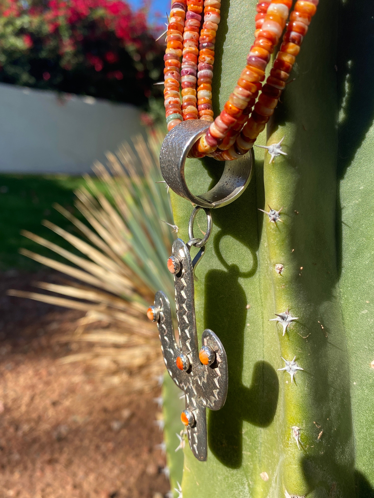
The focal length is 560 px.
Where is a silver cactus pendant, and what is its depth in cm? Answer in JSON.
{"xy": [188, 354], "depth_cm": 16.7}
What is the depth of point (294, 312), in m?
0.150
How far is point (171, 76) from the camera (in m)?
0.164
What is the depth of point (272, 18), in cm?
13.3
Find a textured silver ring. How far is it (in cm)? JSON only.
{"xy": [177, 162], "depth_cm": 14.7}
